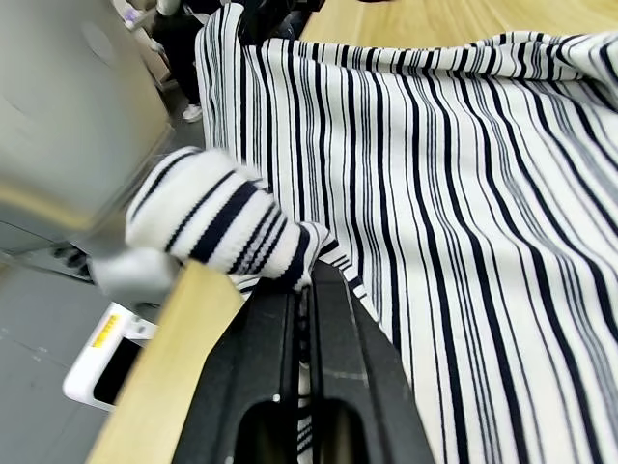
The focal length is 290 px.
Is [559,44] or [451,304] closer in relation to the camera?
[451,304]

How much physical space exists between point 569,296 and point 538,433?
0.160ft

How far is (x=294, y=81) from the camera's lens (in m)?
0.158

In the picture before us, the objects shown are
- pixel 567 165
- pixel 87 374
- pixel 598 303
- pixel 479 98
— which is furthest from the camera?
pixel 87 374

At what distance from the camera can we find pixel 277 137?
0.153 m

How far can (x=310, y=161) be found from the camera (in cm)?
15.0

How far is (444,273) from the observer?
4.75 inches

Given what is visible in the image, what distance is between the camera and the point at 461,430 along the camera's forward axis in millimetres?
93

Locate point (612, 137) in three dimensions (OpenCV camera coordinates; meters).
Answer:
(0.151, -0.056, 0.142)

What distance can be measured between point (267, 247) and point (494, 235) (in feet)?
0.350

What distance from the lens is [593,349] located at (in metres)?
0.095

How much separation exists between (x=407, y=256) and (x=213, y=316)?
106mm

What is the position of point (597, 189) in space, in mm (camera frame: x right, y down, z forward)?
(127, -27, 127)

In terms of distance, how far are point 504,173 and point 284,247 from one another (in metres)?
0.130

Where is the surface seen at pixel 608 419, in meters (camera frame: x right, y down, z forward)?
(0.092, 0.051, 0.086)

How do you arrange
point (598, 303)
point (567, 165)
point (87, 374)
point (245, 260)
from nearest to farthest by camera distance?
point (245, 260), point (598, 303), point (567, 165), point (87, 374)

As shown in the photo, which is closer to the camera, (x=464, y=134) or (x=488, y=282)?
(x=488, y=282)

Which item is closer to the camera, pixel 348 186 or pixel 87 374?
pixel 348 186

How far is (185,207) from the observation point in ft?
0.198

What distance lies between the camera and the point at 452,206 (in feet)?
0.453

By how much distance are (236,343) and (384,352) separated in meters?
0.031

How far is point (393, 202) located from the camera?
140 mm

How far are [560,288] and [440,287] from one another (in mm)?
40
